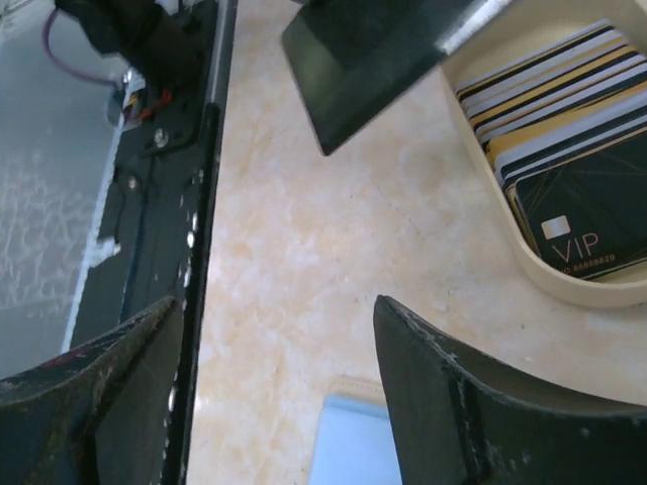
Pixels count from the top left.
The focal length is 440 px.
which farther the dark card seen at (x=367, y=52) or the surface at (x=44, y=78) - the surface at (x=44, y=78)
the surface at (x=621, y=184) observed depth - 208 mm
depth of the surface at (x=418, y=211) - 287 mm
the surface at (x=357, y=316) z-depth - 275 mm
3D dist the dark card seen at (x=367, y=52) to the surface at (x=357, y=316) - 172 mm
